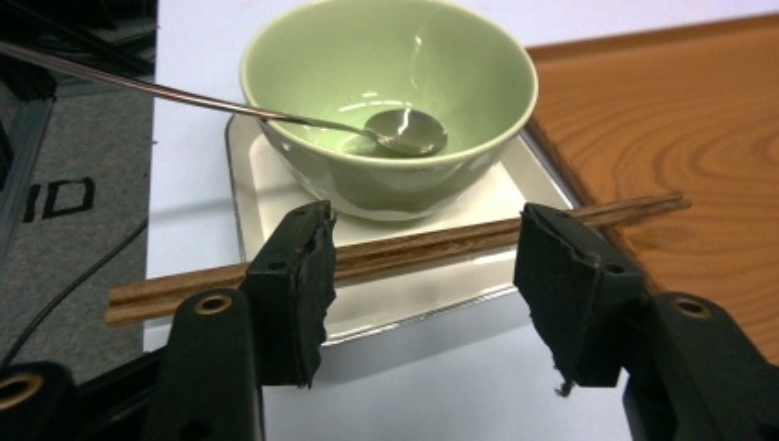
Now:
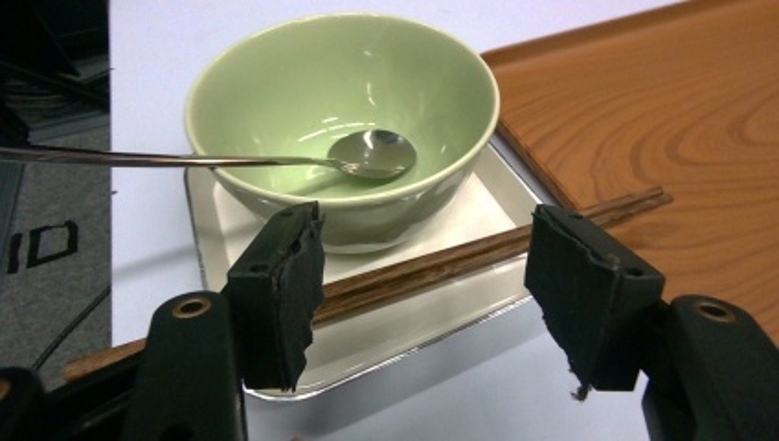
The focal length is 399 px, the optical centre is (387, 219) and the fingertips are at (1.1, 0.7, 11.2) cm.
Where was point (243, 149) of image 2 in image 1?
[289, 109]
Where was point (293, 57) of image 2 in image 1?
[344, 29]
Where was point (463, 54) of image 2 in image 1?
[508, 46]
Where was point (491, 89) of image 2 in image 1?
[530, 81]
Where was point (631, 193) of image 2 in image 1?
[650, 195]
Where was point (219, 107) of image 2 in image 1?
[271, 67]
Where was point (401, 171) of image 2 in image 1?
[430, 150]
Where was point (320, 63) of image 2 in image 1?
[369, 38]
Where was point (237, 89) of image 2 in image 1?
[290, 52]
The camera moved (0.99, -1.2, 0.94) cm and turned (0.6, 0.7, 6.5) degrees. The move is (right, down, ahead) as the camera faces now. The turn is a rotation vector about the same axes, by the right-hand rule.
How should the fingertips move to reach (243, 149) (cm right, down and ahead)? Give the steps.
Match in image 1: (289, 109)
Lens distortion: small
Without the rotation = (289, 109) rotated by (-0.6, -0.7, -6.5) degrees = (272, 125)
Parallax in x = 272 - 243 = 29 px
Pixels from centre = 272 - 387 = -115 px
Depth = (focal length × move right - pixels from centre × move ahead) / parallax = (399 × 0.99 - (-115) × 0.94) / 29 = (395.01 - (-108.1)) / 29 = 503.11 / 29 = 17.3 cm
Right of the camera = (x - centre x) × depth / focal length = (243 - 387) × 17.3 / 399 = -6.2 cm
Down from the camera = (y - centre y) × depth / focal length = (149 - 219) × 17.3 / 399 = -3.0 cm
Offset = (right, down, depth) - fingertips = (-6.2, -3.0, 17.3) - (1.1, 0.7, 11.2) = (-7.3, -3.7, 6.1) cm
Between the fingers? no
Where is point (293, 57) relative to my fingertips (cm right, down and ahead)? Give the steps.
Match in image 1: (344, 29)
Lens distortion: small
Without the rotation = (344, 29) rotated by (-0.6, -0.7, -6.5) degrees = (318, 40)
Parallax in x = 318 - 293 = 25 px
Pixels from centre = 318 - 387 = -69 px
Depth = (focal length × move right - pixels from centre × move ahead) / parallax = (399 × 0.99 - (-69) × 0.94) / 25 = (395.01 - (-64.86)) / 25 = 459.87 / 25 = 18.4 cm
Right of the camera = (x - centre x) × depth / focal length = (293 - 387) × 18.4 / 399 = -4.3 cm
Down from the camera = (y - centre y) × depth / focal length = (57 - 219) × 18.4 / 399 = -7.5 cm
Offset = (right, down, depth) - fingertips = (-4.3, -7.5, 18.4) - (1.1, 0.7, 11.2) = (-5.4, -8.2, 7.2) cm
Between the fingers? no
